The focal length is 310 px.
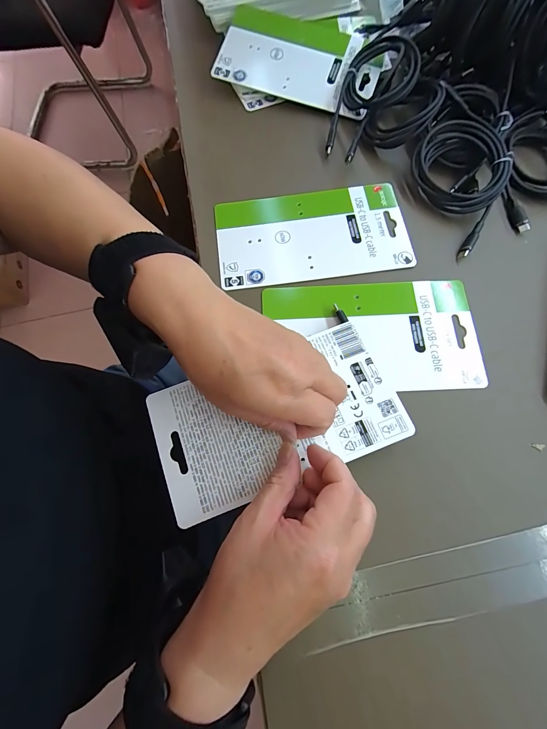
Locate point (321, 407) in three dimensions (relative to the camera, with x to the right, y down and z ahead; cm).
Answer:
(3.0, 2.7, 19.8)

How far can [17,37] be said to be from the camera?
2.971 ft

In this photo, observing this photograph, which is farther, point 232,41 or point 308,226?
point 232,41

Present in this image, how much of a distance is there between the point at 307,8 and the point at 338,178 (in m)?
0.24

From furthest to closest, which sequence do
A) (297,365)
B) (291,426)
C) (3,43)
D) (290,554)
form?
1. (3,43)
2. (291,426)
3. (297,365)
4. (290,554)

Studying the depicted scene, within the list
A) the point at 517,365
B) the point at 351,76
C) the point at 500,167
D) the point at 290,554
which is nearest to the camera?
the point at 290,554

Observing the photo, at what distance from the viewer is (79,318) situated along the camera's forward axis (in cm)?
111.8

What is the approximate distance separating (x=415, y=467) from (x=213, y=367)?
17.3cm

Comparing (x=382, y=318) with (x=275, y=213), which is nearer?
(x=382, y=318)

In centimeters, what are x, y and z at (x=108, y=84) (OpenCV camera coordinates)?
(-74.2, -125.9, 141.3)

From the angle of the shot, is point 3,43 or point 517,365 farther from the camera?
point 3,43

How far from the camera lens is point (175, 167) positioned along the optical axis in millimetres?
684

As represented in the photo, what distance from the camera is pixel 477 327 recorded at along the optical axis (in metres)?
0.27

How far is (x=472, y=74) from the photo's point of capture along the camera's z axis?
315 millimetres

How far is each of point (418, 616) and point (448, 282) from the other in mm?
258

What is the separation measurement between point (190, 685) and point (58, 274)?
1.16 metres

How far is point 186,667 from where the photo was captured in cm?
15.7

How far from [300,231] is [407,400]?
185 millimetres

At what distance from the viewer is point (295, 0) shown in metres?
0.38

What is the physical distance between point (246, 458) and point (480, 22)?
446 mm

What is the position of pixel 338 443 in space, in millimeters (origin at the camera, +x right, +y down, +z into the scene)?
(48, 58, 230)

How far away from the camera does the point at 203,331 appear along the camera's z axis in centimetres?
18.0

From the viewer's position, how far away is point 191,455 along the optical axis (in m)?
0.23
